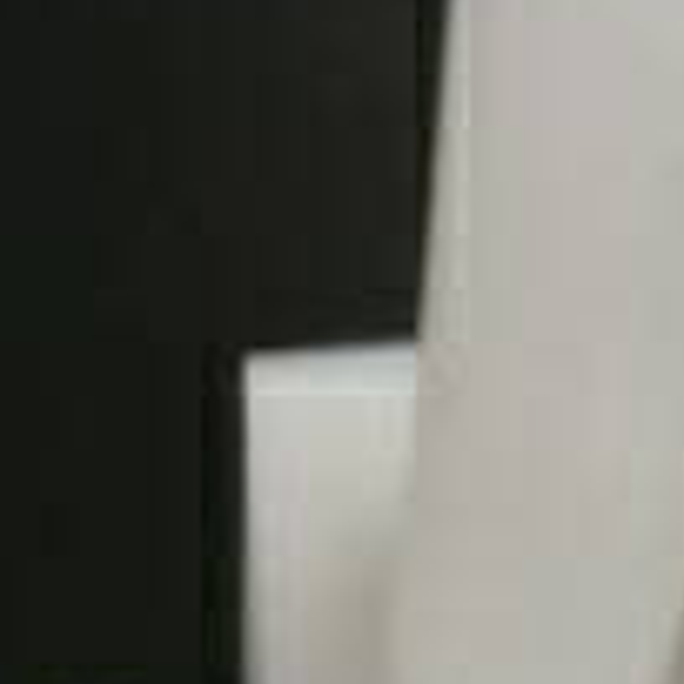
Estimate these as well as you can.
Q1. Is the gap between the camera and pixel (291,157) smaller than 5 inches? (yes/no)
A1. No

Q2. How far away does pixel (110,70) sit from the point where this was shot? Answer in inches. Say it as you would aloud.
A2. Eight inches

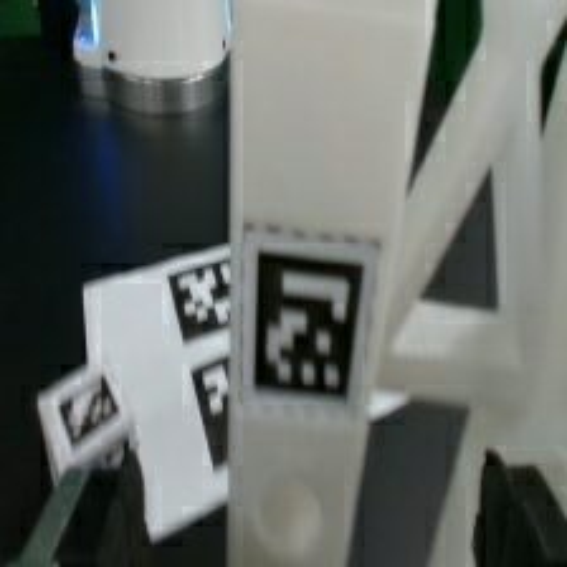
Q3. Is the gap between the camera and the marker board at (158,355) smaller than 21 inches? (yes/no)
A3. Yes

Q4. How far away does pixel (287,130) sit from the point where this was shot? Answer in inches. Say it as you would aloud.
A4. Three inches

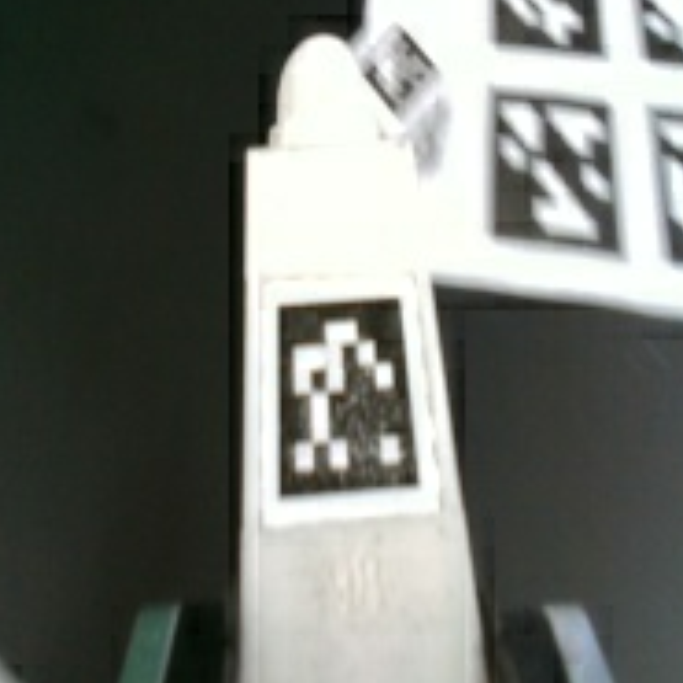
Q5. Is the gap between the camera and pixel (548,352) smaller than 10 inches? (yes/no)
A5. Yes

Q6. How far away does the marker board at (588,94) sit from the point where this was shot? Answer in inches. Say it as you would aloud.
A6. Nine inches

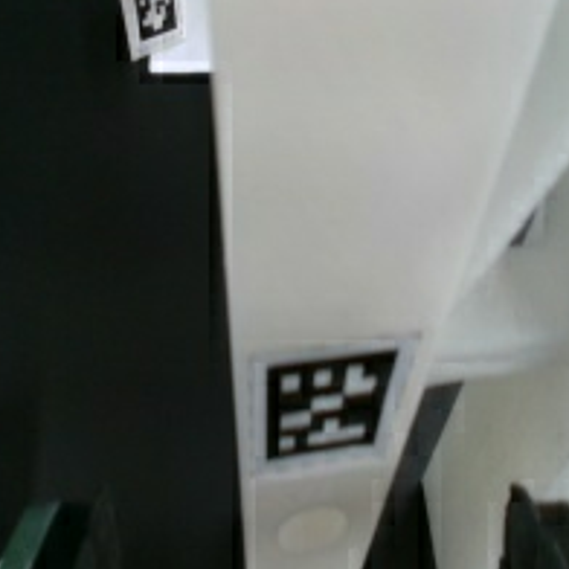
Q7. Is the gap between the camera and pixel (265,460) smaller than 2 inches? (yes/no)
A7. No

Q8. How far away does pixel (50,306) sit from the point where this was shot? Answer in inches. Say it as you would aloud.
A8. Eight inches

